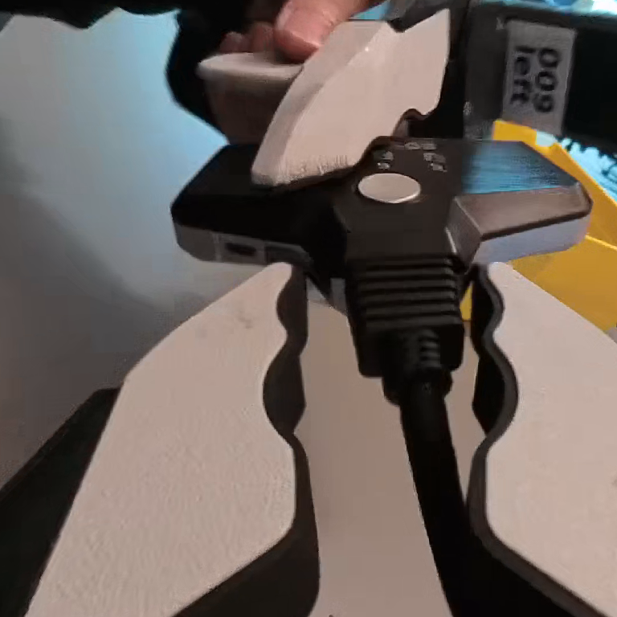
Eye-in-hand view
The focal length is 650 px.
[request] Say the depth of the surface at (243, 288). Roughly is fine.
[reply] 12 centimeters from the camera.
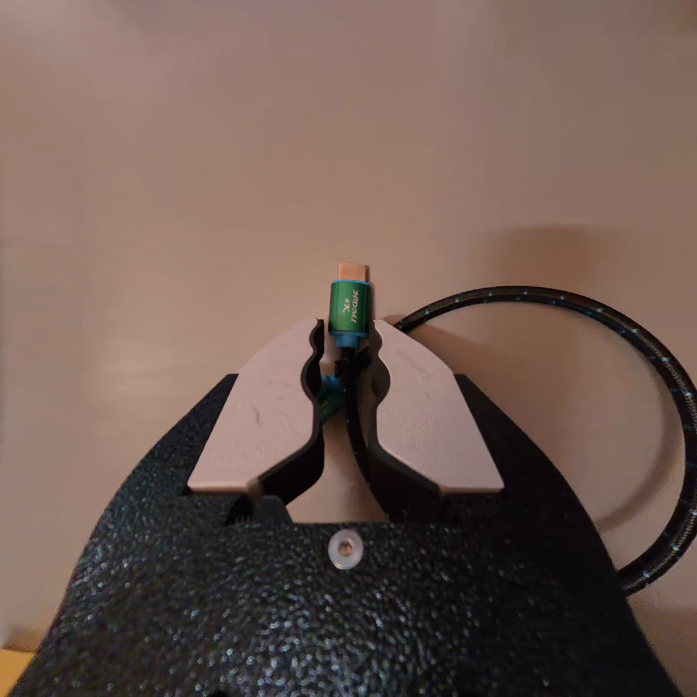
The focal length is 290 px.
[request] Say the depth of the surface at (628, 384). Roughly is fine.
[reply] 13 centimeters from the camera.
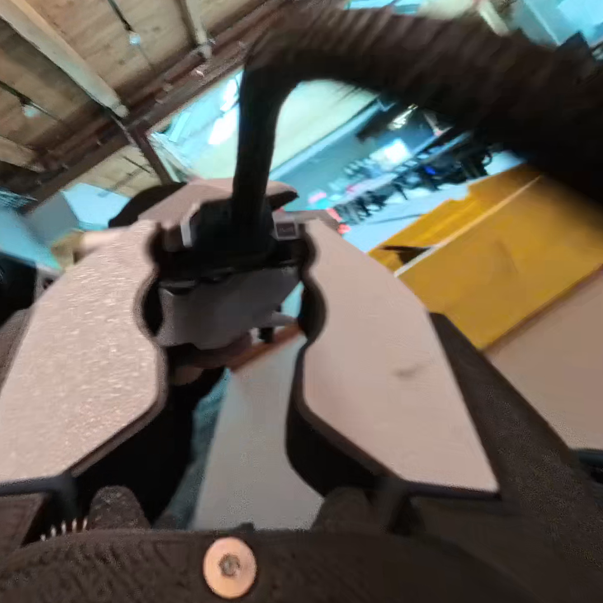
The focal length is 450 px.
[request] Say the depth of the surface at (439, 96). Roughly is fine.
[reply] 34 centimeters from the camera.
